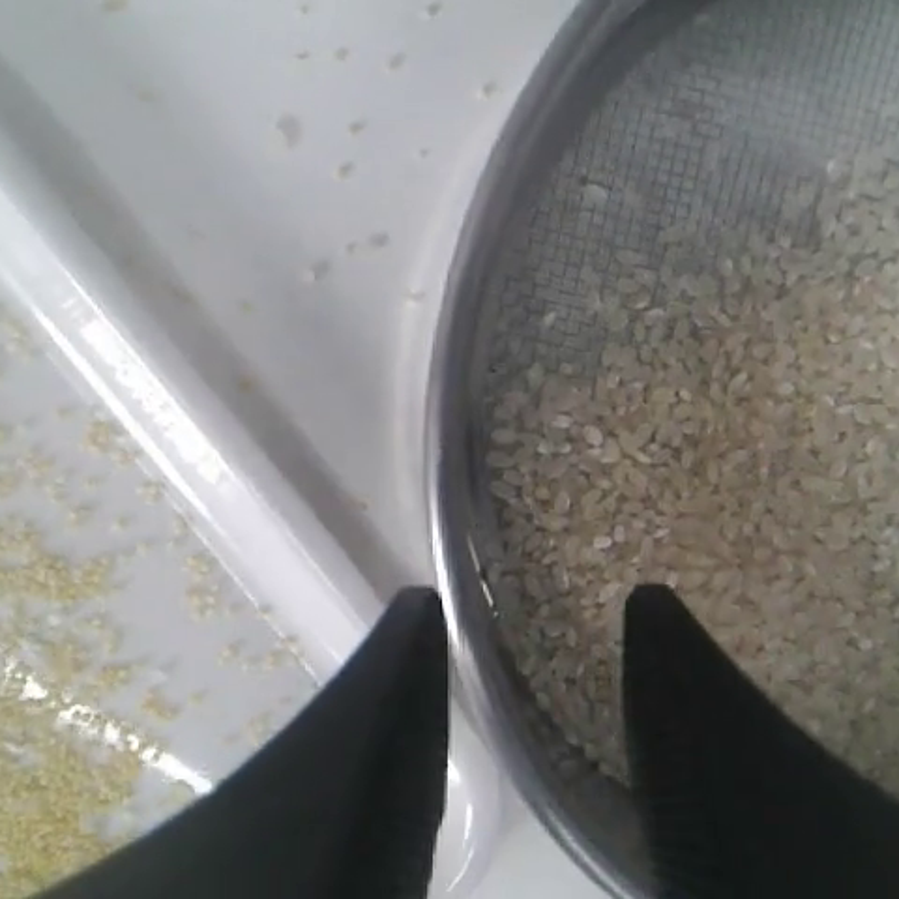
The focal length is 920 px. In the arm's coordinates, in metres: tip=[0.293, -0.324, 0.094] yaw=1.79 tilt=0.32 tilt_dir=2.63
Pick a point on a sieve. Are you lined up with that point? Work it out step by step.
Sieve: at (677, 132)
Where the gripper would land: (467, 542)
Gap right in the image ≈ 0.041 m
Gap up in the image ≈ 0.077 m
Image right, in the arm's axes = (cos(yaw), sin(yaw)) = (cos(1.79), sin(1.79)) = (-0.217, 0.976)
Image up, in the arm's axes = (-sin(yaw), cos(yaw)) = (-0.976, -0.217)
Move = gap right × image right + gap up × image up = 0.041 × (-0.217, 0.976) + 0.077 × (-0.976, -0.217) = (-0.084, 0.023) m
New position = tip + move = (0.293, -0.324) + (-0.084, 0.023) = (0.209, -0.301) m
Distance to move = √((-0.084)² + 0.023²) = 0.087 m
Lined up (within 0.02 m)? 0.087 ≥ 0.02, so no
